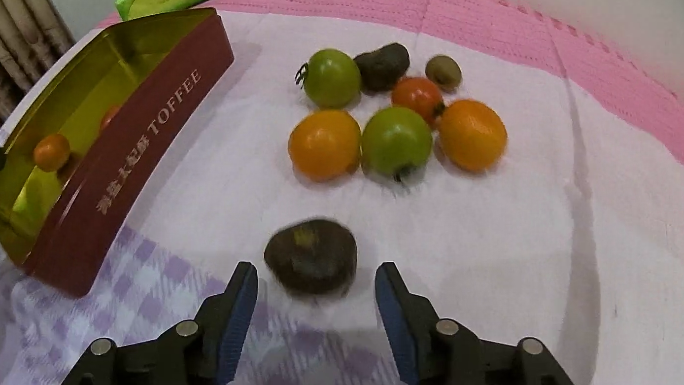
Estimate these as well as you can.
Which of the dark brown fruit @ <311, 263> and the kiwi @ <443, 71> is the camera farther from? the kiwi
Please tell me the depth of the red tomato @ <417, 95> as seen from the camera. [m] 0.160 m
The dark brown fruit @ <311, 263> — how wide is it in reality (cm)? 3.8 cm
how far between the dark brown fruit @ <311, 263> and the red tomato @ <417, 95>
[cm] 11.1 cm
